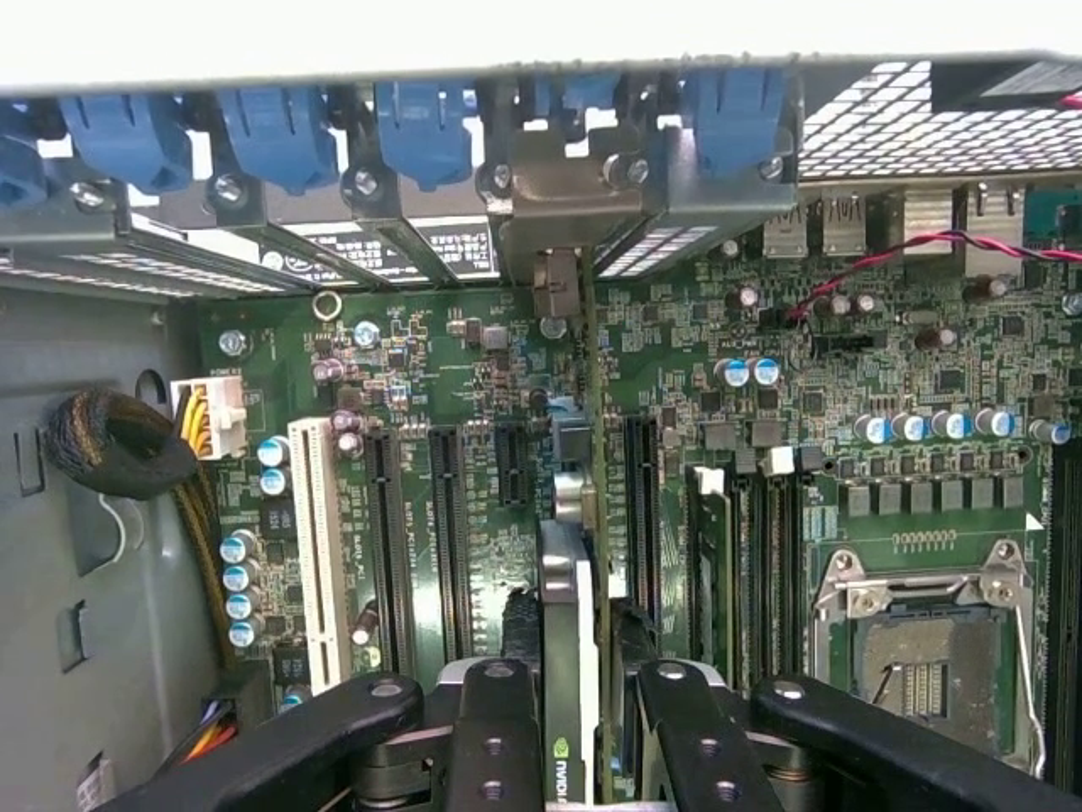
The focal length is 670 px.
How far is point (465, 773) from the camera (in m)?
0.08
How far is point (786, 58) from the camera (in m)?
0.06
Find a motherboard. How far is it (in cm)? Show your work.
Location: (820, 489)
Endpoints: (250, 444), (1051, 514)
Span in pixels = √((1051 − 250)² + (514 − 444)²) = 804 px
Actual span ≈ 26.6 cm
Distance from the camera = focal length × actual span ÷ span in pixels = 670 × 26.6 ÷ 804 = 22.2 cm
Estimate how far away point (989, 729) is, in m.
0.23
